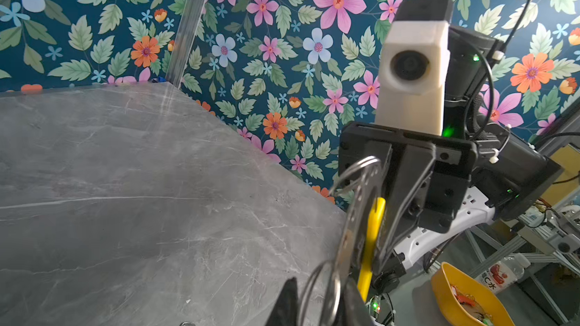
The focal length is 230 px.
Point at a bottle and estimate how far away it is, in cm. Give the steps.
Position in the image: (505, 273)
Opposite edges: (486, 285), (526, 258)
Span in pixels = √((526 - 486)² + (285 - 258)²) = 48 px
Real span ≈ 15.0 cm
Distance from the camera = focal length × real span / span in pixels = 230 × 15.0 / 48 = 71.9 cm
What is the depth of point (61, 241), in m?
0.32
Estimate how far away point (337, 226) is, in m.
0.68
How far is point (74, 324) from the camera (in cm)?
26.7
